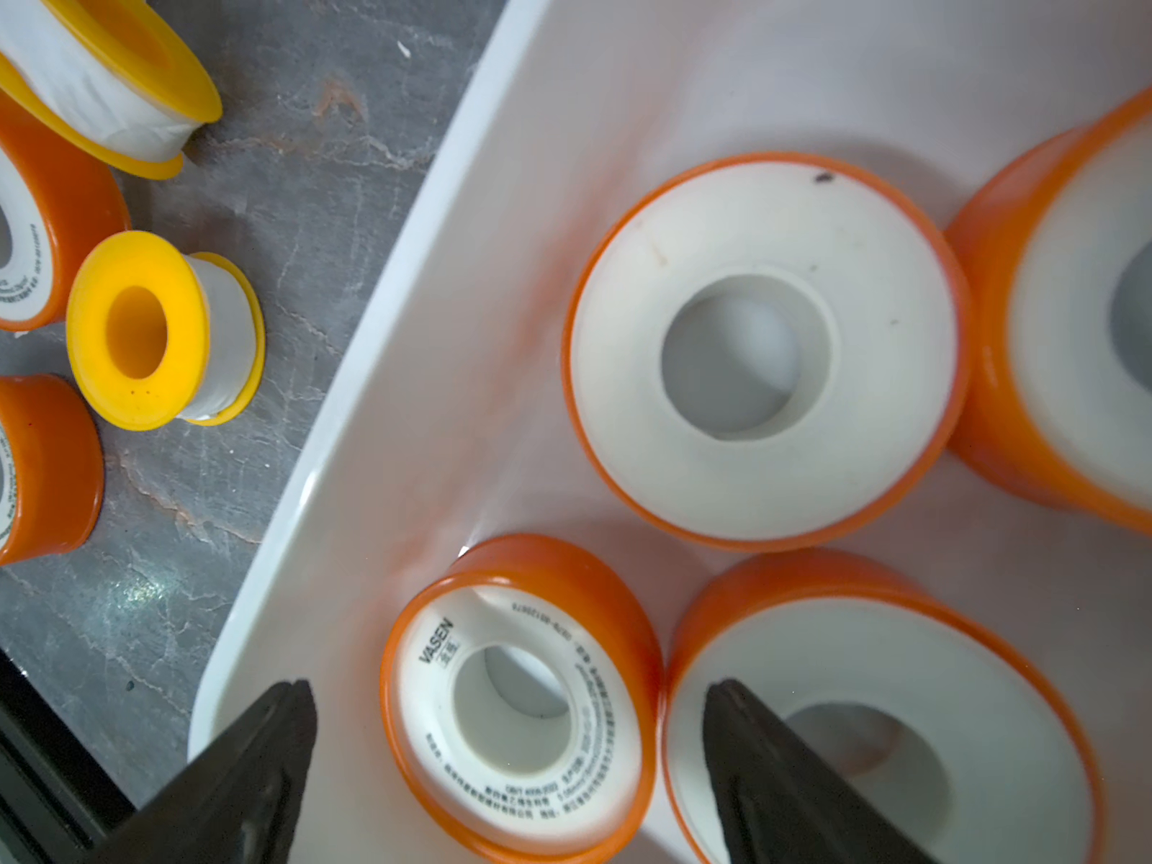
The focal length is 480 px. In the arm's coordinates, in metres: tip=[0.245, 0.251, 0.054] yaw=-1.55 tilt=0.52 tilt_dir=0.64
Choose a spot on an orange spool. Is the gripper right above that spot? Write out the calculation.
Orange spool: pixel (5, 451)
Spot straight below the gripper: (537, 656)
Gap right in the image: about -0.208 m
Gap up in the image: about 0.037 m
Image right, in the arm's axes = (cos(yaw), sin(yaw)) = (cos(-1.55), sin(-1.55)) = (0.021, -1.000)
Image up, in the arm's axes = (-sin(yaw), cos(yaw)) = (1.000, 0.021)
Move = gap right * image right + gap up * image up = -0.208 * (0.021, -1.000) + 0.037 * (1.000, 0.021) = (0.033, 0.209) m
Target = tip + move = (0.245, 0.251) + (0.033, 0.209) = (0.278, 0.460) m
Length of the move = sqrt(0.033^2 + 0.209^2) = 0.212 m
Lined up (within 0.02 m)? 0.212 >= 0.02, so no
